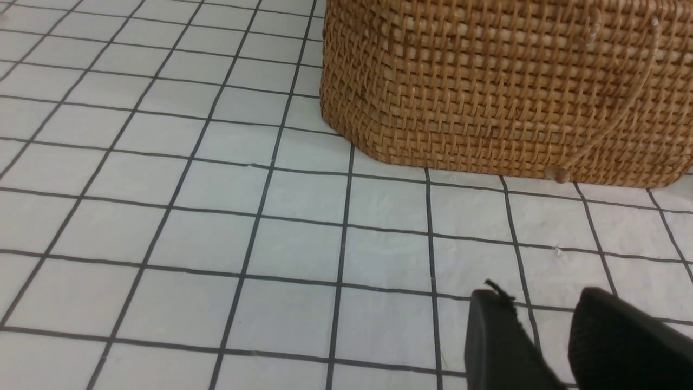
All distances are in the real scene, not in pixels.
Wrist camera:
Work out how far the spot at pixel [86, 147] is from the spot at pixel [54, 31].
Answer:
16 cm
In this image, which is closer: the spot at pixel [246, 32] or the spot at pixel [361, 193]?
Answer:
the spot at pixel [361, 193]
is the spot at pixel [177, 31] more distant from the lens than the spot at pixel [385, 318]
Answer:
yes
